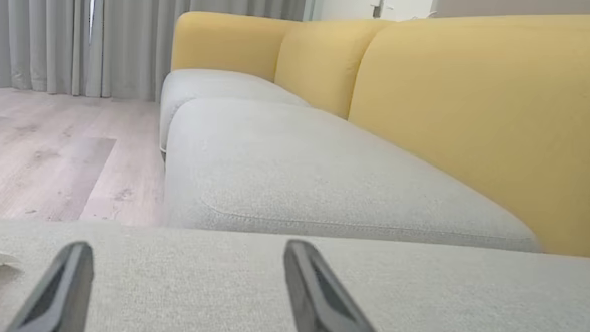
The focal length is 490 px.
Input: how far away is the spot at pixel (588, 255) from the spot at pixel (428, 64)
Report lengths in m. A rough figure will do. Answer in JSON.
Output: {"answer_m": 0.7}
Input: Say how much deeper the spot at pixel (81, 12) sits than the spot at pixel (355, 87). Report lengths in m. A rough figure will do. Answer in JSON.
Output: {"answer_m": 1.6}
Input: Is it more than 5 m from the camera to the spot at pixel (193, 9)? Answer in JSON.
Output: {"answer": false}
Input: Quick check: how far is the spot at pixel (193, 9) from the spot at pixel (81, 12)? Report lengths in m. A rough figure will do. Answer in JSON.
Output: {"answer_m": 0.8}
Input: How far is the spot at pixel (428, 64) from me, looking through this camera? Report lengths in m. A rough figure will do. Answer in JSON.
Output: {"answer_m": 1.4}
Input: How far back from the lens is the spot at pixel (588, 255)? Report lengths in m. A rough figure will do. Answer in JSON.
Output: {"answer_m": 0.8}
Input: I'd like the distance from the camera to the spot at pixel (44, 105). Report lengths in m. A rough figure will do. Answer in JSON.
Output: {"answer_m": 2.9}
